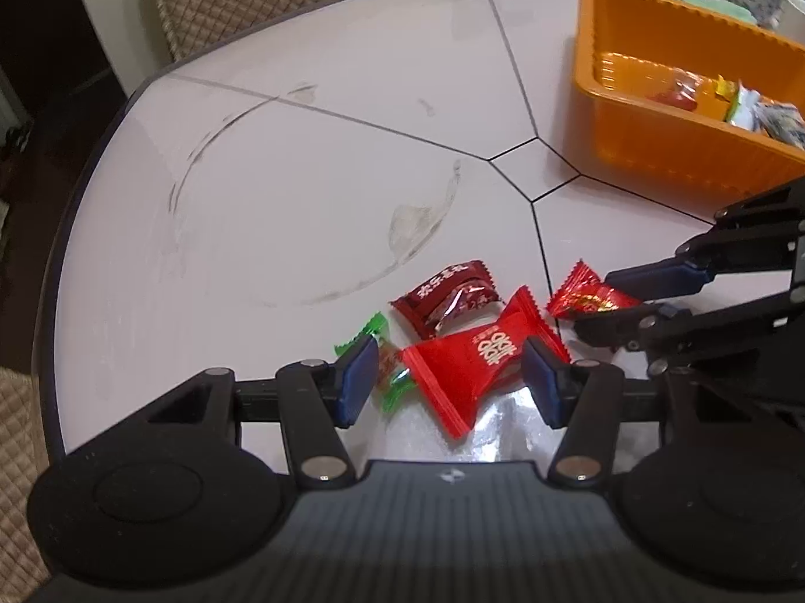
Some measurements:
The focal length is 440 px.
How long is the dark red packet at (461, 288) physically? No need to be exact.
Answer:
approx. 5 cm
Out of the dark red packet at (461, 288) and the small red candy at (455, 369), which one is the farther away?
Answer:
the dark red packet
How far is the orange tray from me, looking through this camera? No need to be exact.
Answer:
approx. 36 cm
